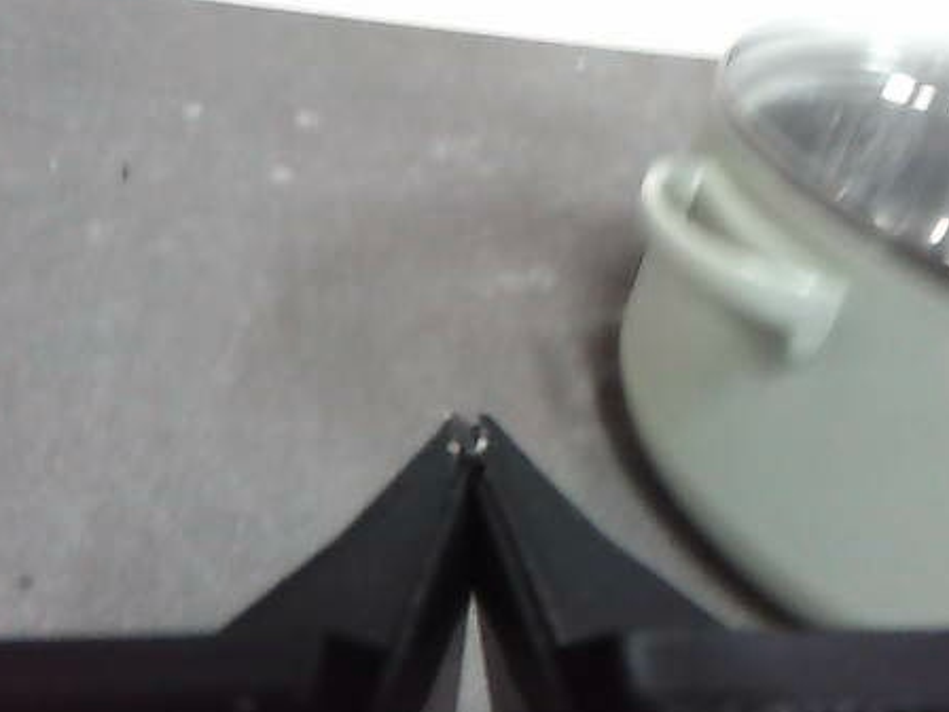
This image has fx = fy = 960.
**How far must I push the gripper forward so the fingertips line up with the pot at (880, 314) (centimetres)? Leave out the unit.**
11.8

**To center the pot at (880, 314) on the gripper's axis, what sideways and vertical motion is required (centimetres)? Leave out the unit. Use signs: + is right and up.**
10.8, -3.3

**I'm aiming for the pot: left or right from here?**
right

